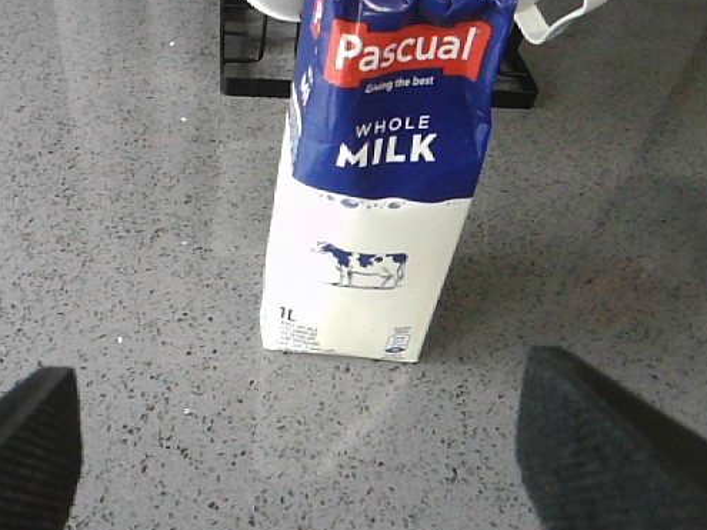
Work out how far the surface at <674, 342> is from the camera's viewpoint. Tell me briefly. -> 37.0 centimetres, roughly.
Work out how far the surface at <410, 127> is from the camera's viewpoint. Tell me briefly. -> 23.6 centimetres, roughly.
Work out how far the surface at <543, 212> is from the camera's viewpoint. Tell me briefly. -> 42.7 centimetres, roughly.
